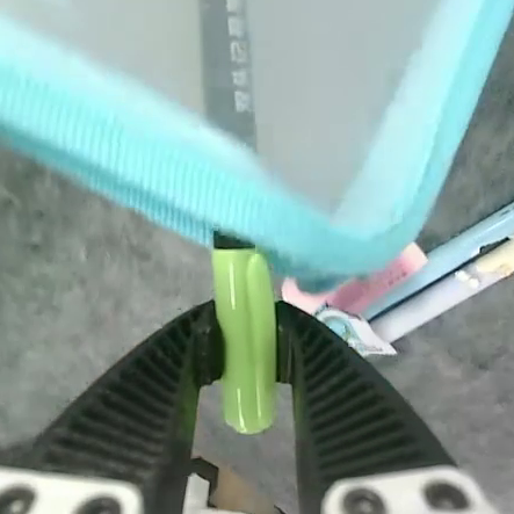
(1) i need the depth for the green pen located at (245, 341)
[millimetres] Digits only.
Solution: 122
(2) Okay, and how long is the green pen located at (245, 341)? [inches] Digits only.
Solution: 2
